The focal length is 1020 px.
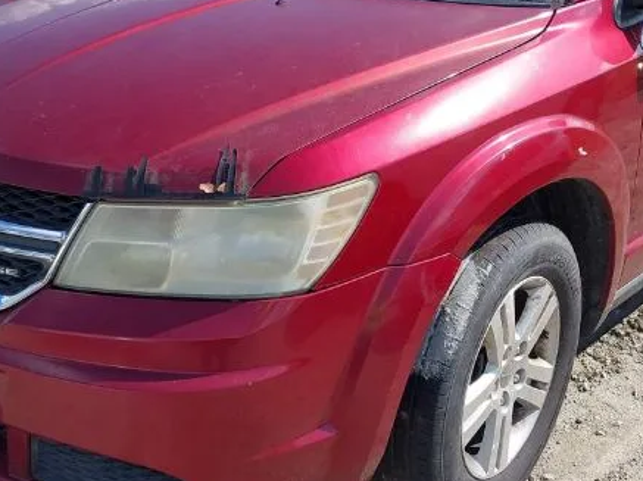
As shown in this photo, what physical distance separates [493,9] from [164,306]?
1.19m

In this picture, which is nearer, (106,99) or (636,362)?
(106,99)

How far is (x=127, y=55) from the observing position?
92.9 inches

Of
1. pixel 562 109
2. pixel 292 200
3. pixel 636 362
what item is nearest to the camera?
pixel 292 200

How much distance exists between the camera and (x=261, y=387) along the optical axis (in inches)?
76.1

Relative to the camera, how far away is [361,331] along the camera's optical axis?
2.03 metres

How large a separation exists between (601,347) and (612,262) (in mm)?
769

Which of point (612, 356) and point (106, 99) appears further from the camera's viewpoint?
point (612, 356)

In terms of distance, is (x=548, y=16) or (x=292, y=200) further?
(x=548, y=16)

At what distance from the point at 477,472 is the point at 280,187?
3.33 feet

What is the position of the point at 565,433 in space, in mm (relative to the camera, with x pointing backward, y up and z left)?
(-3050, -573, -729)

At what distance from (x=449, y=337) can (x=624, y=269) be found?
980 millimetres

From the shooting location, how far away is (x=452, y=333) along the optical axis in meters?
2.20

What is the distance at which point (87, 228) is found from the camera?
196 centimetres

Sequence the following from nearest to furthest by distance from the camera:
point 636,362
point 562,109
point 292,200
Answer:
point 292,200 < point 562,109 < point 636,362

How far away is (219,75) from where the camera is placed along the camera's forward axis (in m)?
2.23

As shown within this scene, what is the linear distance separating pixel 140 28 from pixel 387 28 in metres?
0.61

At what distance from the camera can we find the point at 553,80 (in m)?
2.42

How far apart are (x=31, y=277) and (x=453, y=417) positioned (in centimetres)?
95

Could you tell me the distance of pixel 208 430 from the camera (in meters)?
1.94

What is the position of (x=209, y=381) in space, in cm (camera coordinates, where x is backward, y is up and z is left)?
(-191, -26, 21)

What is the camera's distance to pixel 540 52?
7.98ft

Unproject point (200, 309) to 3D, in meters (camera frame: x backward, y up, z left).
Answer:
(-1.93, -0.13, 0.23)
